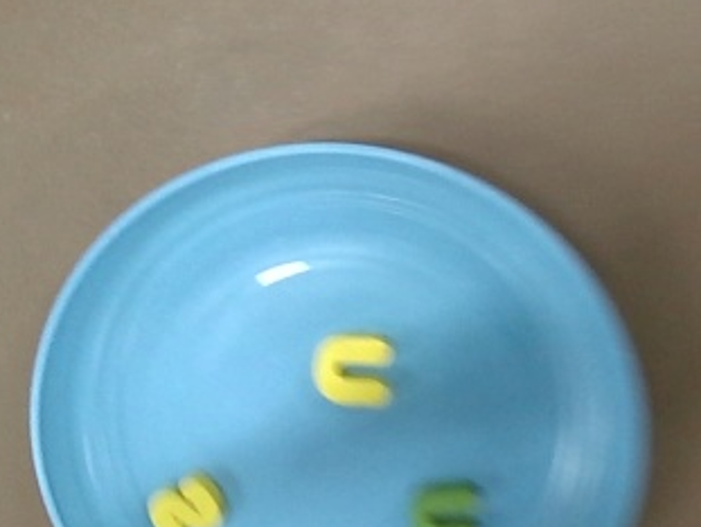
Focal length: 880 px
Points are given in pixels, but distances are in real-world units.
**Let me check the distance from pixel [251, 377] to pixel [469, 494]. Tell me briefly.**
It comes to 8.4 cm.

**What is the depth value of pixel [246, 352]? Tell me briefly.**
Around 29.5 cm.

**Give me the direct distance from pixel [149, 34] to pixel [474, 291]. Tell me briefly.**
12.9 cm

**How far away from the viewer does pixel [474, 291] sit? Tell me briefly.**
I'd say 28.2 cm.

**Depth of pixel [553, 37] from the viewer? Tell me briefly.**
27.2 cm from the camera.

